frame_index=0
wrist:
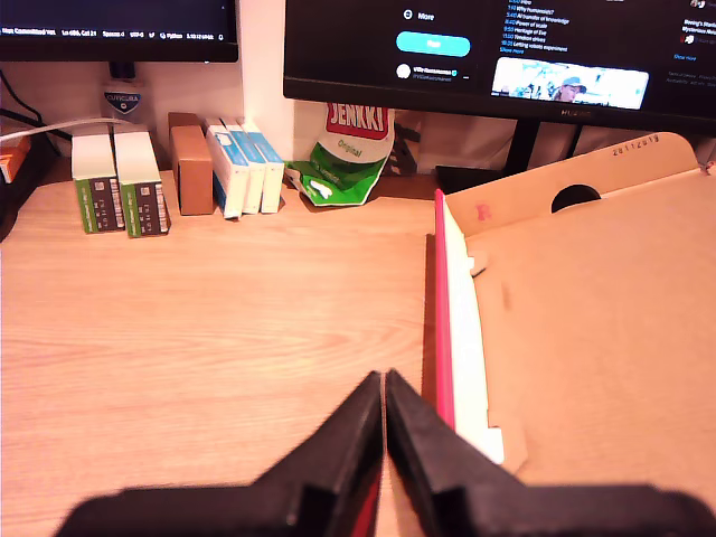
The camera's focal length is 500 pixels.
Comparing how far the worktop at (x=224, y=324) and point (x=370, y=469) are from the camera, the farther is the worktop at (x=224, y=324).
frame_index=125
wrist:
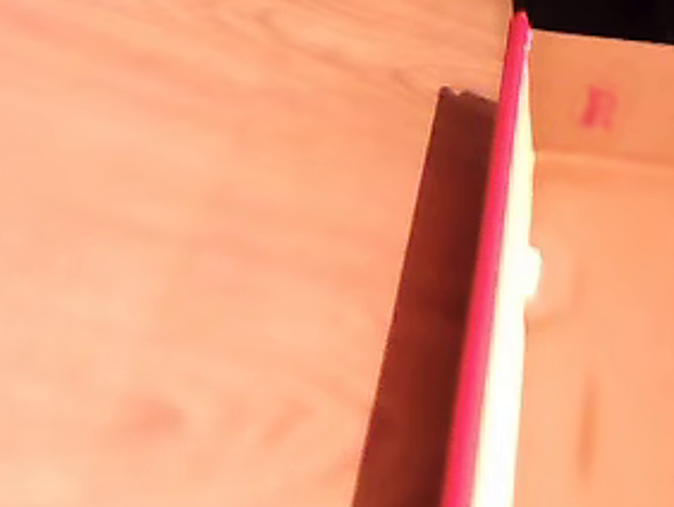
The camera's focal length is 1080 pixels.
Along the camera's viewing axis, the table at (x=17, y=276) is 30 cm out.
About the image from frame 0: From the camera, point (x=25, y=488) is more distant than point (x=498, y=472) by 15 cm.
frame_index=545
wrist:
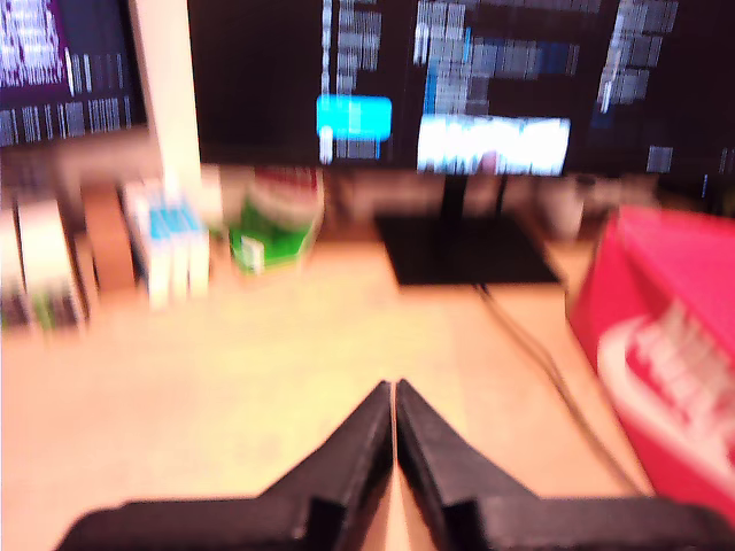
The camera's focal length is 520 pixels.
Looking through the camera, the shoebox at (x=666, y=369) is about 36 cm away.
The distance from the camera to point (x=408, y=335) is 48 cm.
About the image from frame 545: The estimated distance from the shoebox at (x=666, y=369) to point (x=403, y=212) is 38 cm.
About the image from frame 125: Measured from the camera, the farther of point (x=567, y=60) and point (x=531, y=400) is point (x=567, y=60).
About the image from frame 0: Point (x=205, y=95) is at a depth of 58 cm.
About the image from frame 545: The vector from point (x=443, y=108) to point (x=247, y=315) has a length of 26 cm.
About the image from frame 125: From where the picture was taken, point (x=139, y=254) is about 32 cm away.
